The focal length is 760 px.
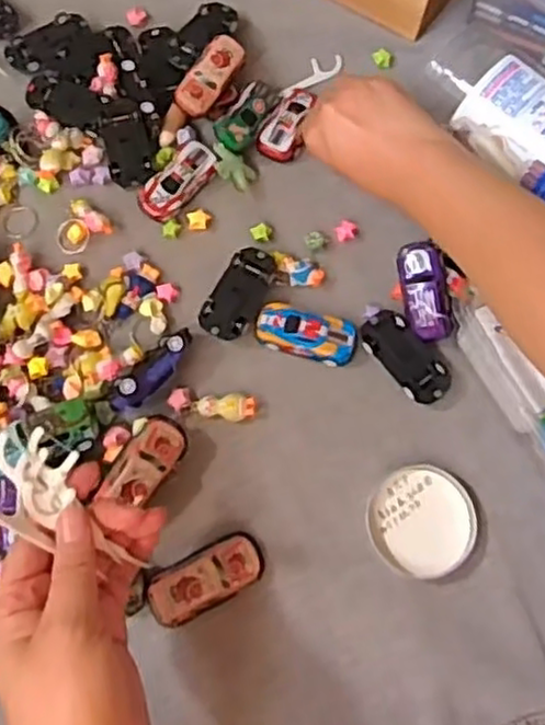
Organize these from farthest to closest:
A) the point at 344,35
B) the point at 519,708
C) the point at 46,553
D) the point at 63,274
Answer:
the point at 344,35
the point at 63,274
the point at 519,708
the point at 46,553

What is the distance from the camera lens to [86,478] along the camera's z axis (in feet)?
1.262

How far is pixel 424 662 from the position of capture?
1.495ft

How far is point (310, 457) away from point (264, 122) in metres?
0.242

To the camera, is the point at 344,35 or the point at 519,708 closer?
the point at 519,708

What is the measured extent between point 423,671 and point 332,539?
0.087 meters

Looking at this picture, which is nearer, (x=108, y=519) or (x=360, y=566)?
(x=108, y=519)

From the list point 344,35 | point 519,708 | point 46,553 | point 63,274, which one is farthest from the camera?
point 344,35

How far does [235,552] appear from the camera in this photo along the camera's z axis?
449mm

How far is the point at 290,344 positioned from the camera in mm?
492

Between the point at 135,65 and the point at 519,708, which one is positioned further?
the point at 135,65

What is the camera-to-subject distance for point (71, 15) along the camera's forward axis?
0.563 m

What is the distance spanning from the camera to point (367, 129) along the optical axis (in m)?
0.457

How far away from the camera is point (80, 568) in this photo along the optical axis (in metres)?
0.362

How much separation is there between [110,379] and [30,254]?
11.4 cm

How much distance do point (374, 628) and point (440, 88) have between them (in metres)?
0.348

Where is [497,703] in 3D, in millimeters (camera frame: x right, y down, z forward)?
(128, 191, 457)

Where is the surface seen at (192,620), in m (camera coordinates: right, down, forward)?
(-0.044, 0.142, 0.449)

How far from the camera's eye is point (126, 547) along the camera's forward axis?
0.395m

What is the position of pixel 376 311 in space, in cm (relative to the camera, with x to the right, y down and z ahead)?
(6.9, -3.4, 50.4)

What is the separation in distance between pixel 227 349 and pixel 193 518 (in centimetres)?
10.6

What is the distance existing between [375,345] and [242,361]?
8.6 centimetres

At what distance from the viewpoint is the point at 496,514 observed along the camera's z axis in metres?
0.476
